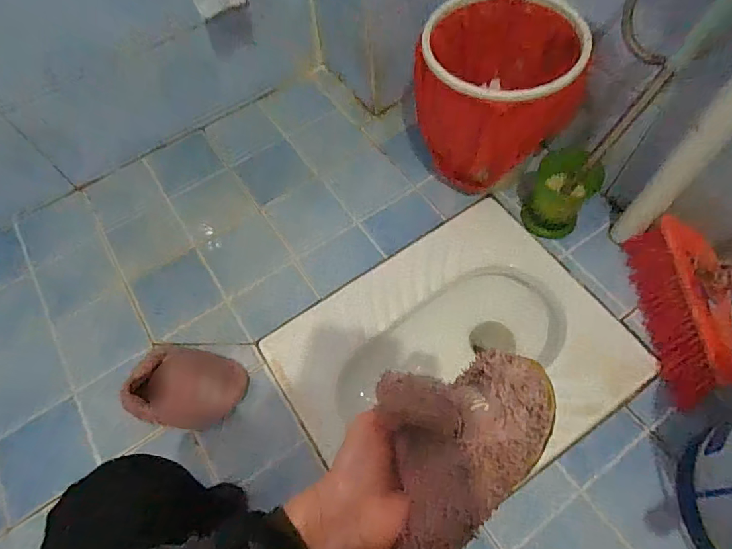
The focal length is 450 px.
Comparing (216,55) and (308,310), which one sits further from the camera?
(216,55)

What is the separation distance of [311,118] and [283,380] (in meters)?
0.634

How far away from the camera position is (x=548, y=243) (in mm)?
865

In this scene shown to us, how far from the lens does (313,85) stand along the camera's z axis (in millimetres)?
1103

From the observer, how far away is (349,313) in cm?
81.4

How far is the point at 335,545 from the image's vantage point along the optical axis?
0.885ft

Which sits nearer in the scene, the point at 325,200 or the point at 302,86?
the point at 325,200

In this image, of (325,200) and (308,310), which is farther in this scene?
(325,200)

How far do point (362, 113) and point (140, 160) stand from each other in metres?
0.516

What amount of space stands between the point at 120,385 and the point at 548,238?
2.662 ft

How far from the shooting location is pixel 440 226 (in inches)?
35.11

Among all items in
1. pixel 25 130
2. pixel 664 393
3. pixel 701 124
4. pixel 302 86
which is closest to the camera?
pixel 701 124

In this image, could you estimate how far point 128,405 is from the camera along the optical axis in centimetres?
71.2

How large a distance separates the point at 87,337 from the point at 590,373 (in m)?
0.935

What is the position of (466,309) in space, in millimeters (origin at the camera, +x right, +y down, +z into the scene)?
(210, 74, 940)

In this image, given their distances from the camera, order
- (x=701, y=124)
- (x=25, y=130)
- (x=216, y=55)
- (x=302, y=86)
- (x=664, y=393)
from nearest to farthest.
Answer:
(x=701, y=124)
(x=664, y=393)
(x=25, y=130)
(x=216, y=55)
(x=302, y=86)

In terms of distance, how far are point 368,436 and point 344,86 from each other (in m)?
0.989

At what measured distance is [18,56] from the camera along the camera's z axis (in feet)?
2.538

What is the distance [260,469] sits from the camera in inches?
27.83

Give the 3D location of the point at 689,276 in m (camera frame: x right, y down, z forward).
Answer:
(0.498, 0.004, 0.690)

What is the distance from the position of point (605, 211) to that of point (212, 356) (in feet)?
2.508

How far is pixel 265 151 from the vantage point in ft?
3.341

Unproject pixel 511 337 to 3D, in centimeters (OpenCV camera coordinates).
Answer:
(30.2, 13.1, 93.1)
